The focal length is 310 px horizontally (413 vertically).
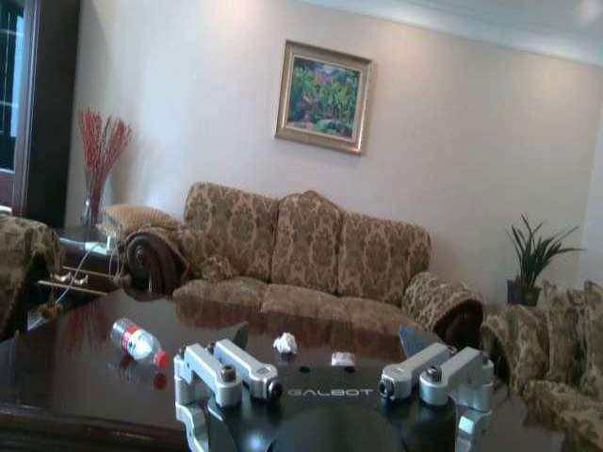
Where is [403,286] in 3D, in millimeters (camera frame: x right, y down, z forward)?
(830, 356, 2604)

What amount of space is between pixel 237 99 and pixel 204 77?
0.34 metres

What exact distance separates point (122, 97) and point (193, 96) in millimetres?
663

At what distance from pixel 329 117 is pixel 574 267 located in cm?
268.2

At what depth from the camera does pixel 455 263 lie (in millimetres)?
3007

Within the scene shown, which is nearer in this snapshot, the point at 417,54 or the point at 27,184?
the point at 27,184

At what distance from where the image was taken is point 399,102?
9.636ft

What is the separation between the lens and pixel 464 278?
2.94 m

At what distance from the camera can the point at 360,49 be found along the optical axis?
9.511ft

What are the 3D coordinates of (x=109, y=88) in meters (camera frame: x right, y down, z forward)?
(-1.827, -0.989, 2.823)

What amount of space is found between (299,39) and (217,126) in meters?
0.99

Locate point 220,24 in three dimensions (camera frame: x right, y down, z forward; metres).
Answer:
(-0.792, -1.443, 2.834)

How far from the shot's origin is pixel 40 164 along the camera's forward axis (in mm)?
2525

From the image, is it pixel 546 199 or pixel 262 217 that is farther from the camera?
pixel 546 199

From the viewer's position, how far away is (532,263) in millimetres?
2745

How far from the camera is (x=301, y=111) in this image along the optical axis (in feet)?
9.55

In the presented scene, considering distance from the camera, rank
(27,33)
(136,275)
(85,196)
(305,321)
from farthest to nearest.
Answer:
(85,196)
(27,33)
(136,275)
(305,321)

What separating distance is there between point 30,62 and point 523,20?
427.9 centimetres

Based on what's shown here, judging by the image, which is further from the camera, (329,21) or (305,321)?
(329,21)

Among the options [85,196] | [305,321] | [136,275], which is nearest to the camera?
[305,321]

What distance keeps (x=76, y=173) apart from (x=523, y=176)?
4.30 m

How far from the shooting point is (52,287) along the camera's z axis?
1965mm

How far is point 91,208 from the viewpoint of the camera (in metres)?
2.63
